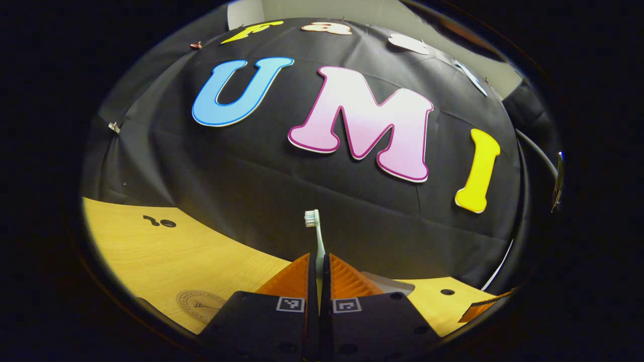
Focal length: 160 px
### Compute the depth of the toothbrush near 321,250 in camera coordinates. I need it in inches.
roughly 5.4 inches

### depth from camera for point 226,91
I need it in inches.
roughly 13.7 inches

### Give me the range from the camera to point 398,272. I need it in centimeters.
roughly 36.0 centimeters

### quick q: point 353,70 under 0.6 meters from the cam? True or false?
true

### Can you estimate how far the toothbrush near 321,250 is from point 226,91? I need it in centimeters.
roughly 52.9 centimeters

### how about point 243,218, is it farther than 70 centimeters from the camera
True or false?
false

